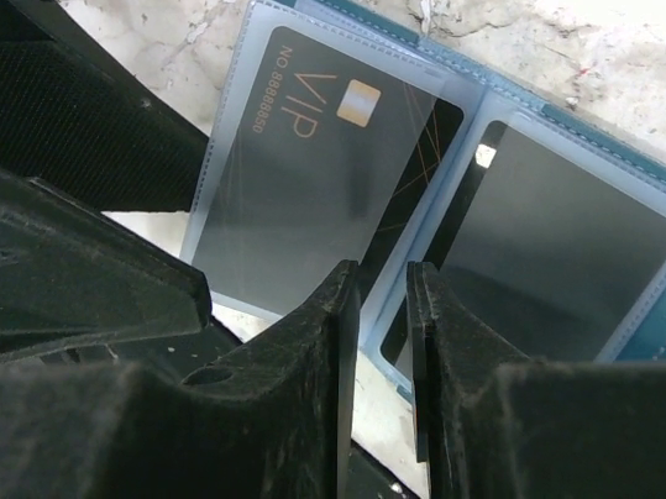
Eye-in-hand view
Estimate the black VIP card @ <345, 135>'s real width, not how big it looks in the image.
~5.3 centimeters.
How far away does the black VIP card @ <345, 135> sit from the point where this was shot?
~14.6 centimeters.
